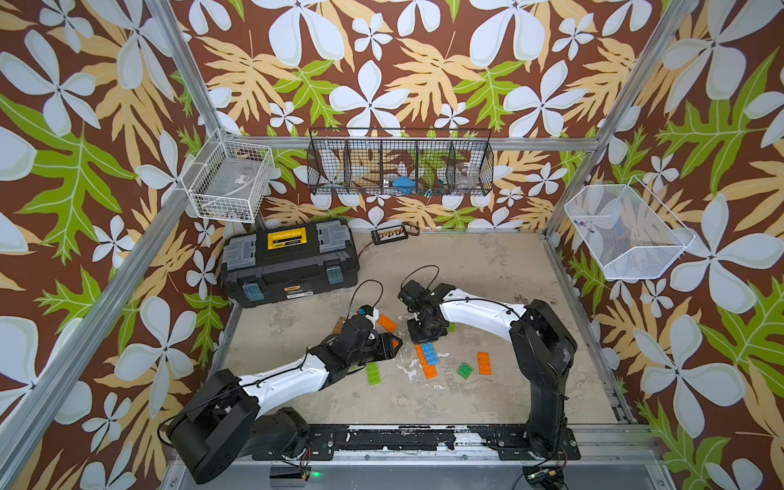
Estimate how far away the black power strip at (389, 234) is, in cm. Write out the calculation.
Opposite edges: (372, 238), (406, 230)
True size ≈ 14.3 cm
Size in pixels = √((406 − 372)² + (238 − 230)²) = 35 px
Focal length ≈ 300 px
Depth = focal length × true size ÷ size in pixels = 300 × 14.3 ÷ 35 = 122.6 cm
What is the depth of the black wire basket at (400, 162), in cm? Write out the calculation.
Opposite edges: (400, 129), (400, 195)
True size ≈ 21.2 cm
Size in pixels = 195 − 129 = 66 px
Depth = focal length × true size ÷ size in pixels = 300 × 21.2 ÷ 66 = 96.4 cm
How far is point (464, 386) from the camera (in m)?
0.853
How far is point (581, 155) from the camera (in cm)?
100.4
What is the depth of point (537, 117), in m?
0.907
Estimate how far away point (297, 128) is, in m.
0.930
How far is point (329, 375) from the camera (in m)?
0.611
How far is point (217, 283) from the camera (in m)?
0.947
